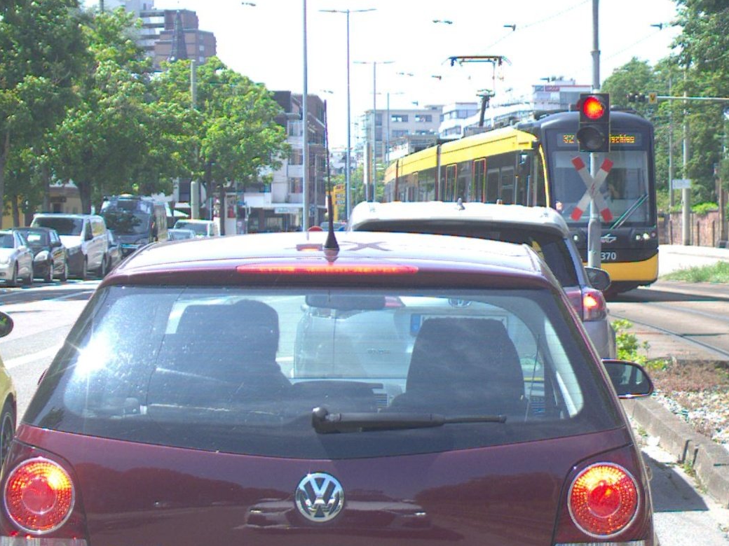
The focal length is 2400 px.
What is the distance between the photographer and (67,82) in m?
70.4

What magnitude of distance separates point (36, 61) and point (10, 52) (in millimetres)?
8144

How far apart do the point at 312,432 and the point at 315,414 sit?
6 centimetres

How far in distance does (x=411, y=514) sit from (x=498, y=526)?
19 centimetres

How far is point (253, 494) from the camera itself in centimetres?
519

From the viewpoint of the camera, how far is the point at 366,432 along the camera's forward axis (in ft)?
18.4

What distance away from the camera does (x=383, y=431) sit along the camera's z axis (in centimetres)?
559

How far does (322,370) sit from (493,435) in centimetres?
139

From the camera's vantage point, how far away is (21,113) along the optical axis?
2824 inches

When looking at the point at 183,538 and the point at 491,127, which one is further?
the point at 491,127

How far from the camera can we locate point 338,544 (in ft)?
17.0

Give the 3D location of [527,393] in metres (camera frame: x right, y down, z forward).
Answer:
(0.36, 0.27, 5.32)

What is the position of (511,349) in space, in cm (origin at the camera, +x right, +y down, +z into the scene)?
(40, 21, 647)

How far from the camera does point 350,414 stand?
5611 millimetres

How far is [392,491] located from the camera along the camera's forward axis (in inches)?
204

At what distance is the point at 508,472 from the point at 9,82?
59835mm

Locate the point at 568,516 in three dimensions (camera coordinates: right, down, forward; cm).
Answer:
(44, 53, 522)

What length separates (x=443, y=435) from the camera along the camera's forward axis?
20.9 feet

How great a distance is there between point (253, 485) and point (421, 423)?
1.66ft
